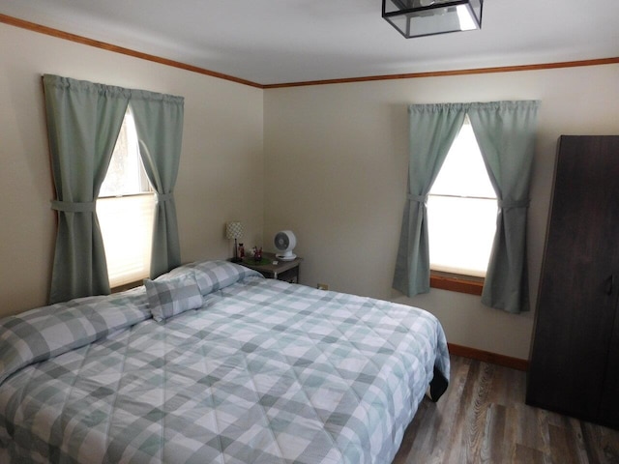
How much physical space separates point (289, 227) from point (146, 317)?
1964mm

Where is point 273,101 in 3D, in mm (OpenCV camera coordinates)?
(-369, -1323, 4078)

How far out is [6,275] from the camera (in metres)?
2.30

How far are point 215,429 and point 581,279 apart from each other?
2370 mm

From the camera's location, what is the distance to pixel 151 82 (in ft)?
9.69

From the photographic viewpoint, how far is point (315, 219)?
402 centimetres

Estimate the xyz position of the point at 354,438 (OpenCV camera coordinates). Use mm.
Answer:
(173, 794, 1542)

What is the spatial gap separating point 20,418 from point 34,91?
176 cm

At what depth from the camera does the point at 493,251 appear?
313cm

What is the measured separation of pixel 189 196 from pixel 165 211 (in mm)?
349

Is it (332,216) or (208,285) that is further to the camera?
(332,216)

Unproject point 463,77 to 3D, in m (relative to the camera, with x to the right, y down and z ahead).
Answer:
(1.22, -1.22, 3.16)

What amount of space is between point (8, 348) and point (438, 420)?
2.48 m

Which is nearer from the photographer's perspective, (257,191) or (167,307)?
(167,307)

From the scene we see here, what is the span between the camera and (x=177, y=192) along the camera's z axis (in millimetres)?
3291

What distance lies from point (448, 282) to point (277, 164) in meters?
2.03

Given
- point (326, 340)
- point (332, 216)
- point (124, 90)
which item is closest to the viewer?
point (326, 340)

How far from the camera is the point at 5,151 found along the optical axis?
2229 millimetres

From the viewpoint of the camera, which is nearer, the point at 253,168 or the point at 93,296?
the point at 93,296

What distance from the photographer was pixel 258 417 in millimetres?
1616

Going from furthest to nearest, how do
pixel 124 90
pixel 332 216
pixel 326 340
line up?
pixel 332 216 > pixel 124 90 > pixel 326 340

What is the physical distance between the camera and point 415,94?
3369 mm

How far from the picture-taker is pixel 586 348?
2584mm
